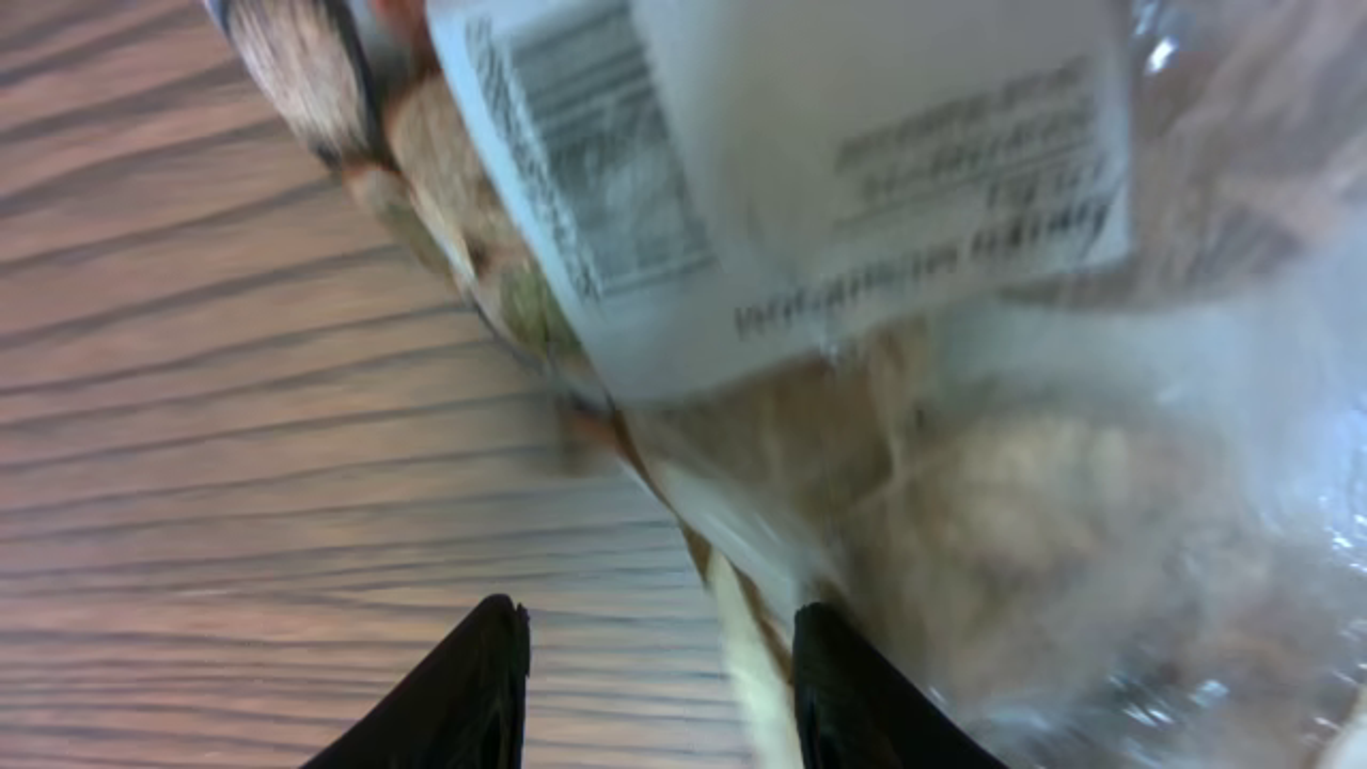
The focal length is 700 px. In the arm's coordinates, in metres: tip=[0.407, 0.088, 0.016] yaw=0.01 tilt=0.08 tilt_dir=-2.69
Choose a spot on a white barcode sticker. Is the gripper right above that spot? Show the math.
White barcode sticker: pixel (791, 169)
Where the gripper would land: (686, 540)
Gap right in the picture ~ 0.013 m
Gap up in the picture ~ 0.059 m
Picture right, in the arm's axes = (cos(yaw), sin(yaw)) = (cos(0.01), sin(0.01)) = (1.000, 0.010)
Picture up, in the arm's axes = (-sin(yaw), cos(yaw)) = (-0.010, 1.000)
Move = gap right * picture right + gap up * picture up = 0.013 * (1.000, 0.010) + 0.059 * (-0.010, 1.000) = (0.012, 0.059) m
Target = tip + move = (0.407, 0.088) + (0.012, 0.059) = (0.419, 0.147) m
Length of the move = sqrt(0.012**2 + 0.059**2) = 0.060 m
Lined up (within 0.02 m)? 0.060 >= 0.02, so no
